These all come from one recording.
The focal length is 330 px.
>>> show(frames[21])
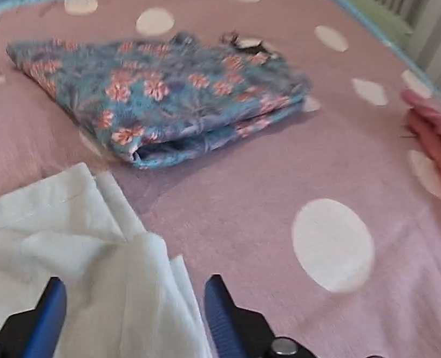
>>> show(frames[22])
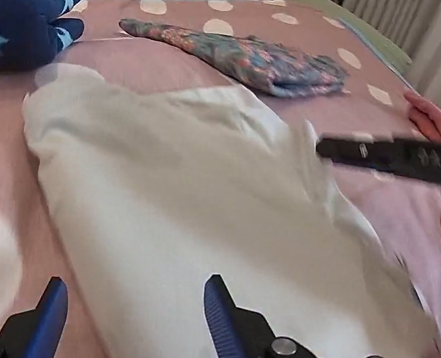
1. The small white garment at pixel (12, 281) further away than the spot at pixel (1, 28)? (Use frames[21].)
No.
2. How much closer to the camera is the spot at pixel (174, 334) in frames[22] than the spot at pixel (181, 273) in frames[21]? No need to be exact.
3 centimeters.
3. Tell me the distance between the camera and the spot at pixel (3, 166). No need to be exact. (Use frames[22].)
18 centimeters.
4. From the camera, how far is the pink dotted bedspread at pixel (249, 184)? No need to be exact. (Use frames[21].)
25 centimeters.
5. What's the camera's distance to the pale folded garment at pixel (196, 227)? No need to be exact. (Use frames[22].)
20 centimeters.
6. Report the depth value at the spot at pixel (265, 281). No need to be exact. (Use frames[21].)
20 centimeters.
